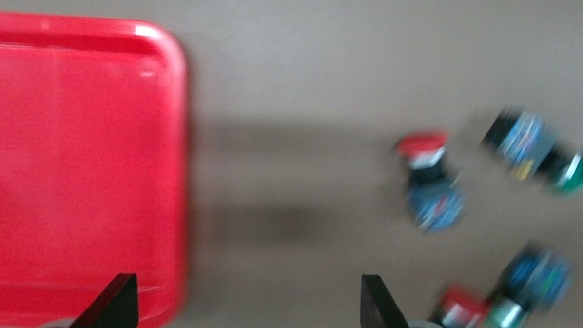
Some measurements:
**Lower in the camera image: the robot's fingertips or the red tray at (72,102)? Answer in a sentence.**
In the camera image, the robot's fingertips appear lower than the red tray at (72,102).

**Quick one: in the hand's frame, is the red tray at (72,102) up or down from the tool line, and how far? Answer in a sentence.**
The TCP, moving up or down in the tool frame to center on the red tray at (72,102), needs to go 0.081 m up.

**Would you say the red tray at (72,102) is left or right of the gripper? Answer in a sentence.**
With the gripper as reference, the red tray at (72,102) sits to the left.

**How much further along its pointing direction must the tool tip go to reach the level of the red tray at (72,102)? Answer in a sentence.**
Along the gripper's pointing direction, the red tray at (72,102) lies ahead of the fingertips by 0.165 m.

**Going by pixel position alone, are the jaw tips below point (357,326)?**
No.

